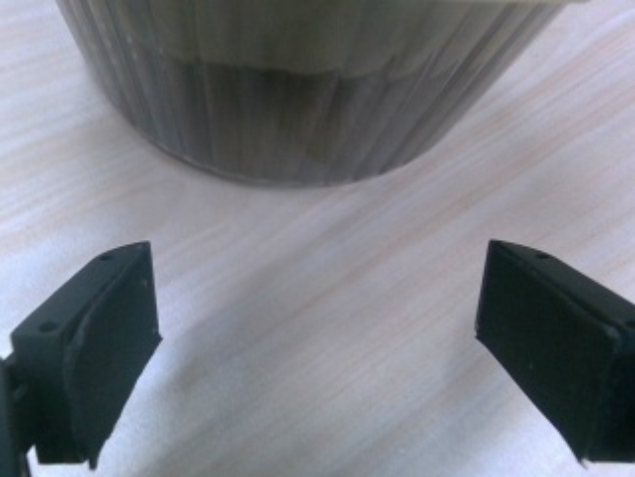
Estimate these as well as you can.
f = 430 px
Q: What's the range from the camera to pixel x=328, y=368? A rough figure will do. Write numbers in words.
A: fourteen centimetres
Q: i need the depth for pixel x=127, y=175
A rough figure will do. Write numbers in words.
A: fifteen centimetres
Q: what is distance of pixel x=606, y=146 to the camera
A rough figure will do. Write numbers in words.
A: twenty centimetres
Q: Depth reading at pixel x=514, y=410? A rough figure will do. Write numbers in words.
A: fifteen centimetres
